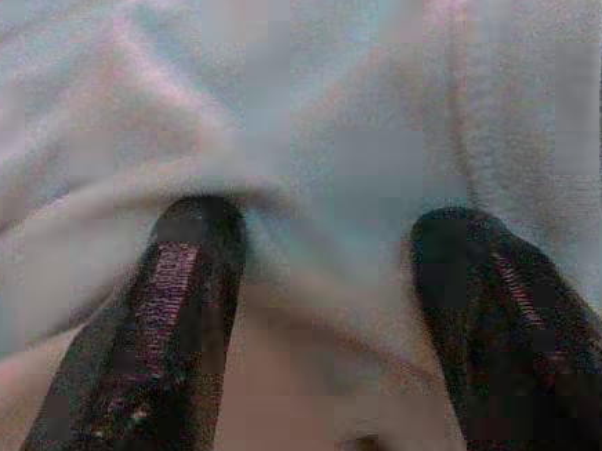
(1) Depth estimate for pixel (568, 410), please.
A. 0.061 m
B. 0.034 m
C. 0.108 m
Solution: A
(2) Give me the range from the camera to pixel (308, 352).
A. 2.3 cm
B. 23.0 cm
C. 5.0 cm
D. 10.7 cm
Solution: D
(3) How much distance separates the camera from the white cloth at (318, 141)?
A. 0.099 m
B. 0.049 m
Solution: A
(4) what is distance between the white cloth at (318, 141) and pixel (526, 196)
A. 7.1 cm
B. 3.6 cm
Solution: B
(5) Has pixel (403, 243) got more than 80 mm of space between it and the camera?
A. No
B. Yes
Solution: B
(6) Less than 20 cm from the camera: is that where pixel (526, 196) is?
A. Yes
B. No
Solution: A
